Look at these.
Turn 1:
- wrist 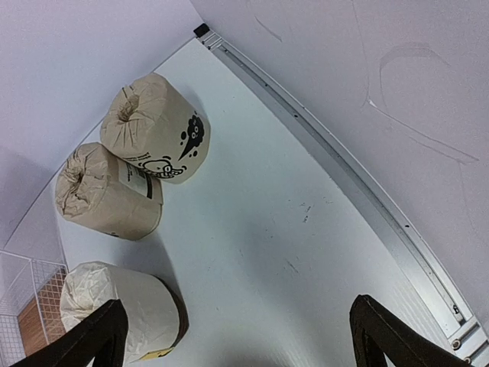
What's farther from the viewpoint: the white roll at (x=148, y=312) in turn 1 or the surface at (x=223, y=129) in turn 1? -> The surface at (x=223, y=129) in turn 1 is more distant.
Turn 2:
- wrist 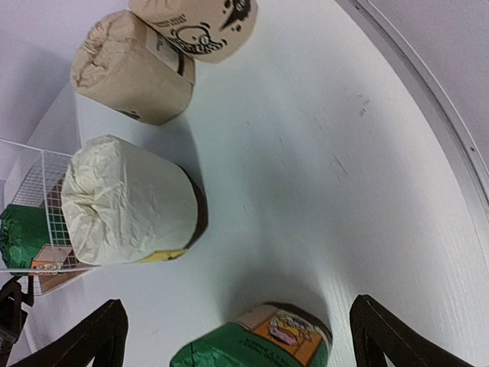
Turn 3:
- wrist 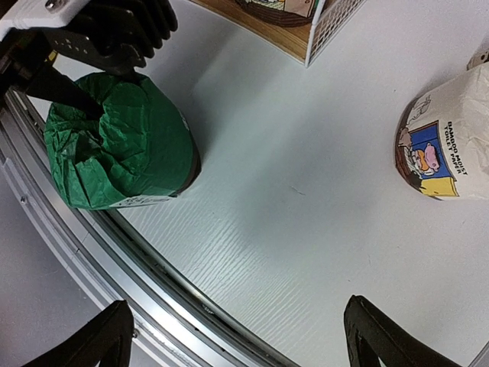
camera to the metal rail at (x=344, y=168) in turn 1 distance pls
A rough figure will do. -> Somewhere near 298 millimeters.
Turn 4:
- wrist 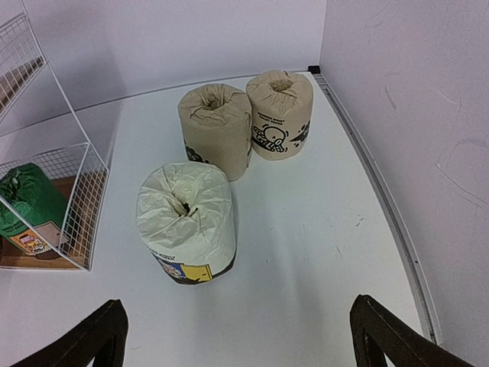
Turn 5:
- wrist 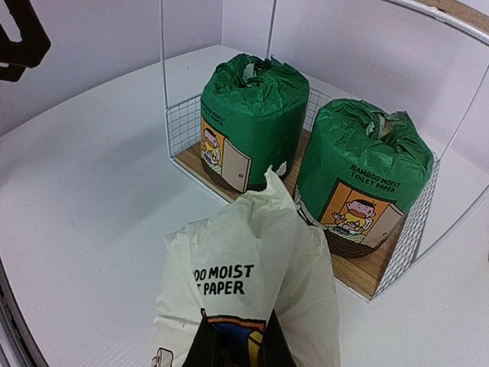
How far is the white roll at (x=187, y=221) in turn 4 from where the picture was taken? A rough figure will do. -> Around 253 millimeters.
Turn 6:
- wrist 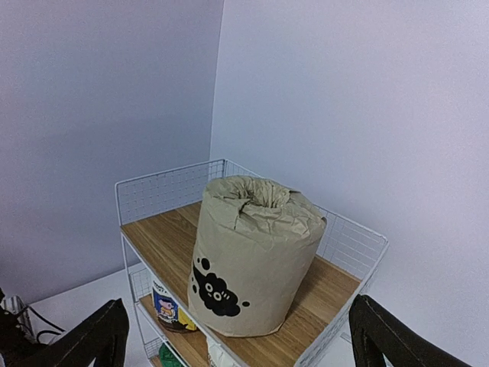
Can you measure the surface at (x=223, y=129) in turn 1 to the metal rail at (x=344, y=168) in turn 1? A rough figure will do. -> That's roughly 173 millimeters.
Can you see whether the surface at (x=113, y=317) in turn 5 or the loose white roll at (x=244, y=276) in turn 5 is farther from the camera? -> The surface at (x=113, y=317) in turn 5 is the farther one.
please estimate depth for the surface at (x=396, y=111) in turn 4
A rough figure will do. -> Its depth is about 356 millimeters.
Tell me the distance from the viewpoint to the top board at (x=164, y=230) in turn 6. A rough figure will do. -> About 361 millimeters.
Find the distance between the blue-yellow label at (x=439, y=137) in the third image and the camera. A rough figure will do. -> I'd estimate 163 millimeters.
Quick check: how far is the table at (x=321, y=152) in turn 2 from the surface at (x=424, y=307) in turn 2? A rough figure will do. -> Roughly 172 millimeters in a straight line.
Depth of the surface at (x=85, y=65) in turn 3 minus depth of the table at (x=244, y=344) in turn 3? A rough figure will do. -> It's 49 millimeters farther away.
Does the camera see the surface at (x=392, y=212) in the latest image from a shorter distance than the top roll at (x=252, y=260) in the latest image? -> no
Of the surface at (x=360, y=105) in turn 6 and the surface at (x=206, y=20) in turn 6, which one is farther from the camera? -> The surface at (x=206, y=20) in turn 6 is farther.
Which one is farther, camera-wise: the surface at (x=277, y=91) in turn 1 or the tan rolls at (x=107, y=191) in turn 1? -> The surface at (x=277, y=91) in turn 1 is further.
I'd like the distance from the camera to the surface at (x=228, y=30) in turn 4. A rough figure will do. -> I'd estimate 535 millimeters.
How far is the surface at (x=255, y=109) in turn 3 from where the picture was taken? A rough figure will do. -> Its depth is about 269 millimeters.
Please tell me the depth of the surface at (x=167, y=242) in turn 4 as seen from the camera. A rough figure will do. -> The surface at (x=167, y=242) in turn 4 sits about 241 millimeters away.
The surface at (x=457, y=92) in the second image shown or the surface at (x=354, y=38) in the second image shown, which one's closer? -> The surface at (x=457, y=92) in the second image shown is the nearer one.
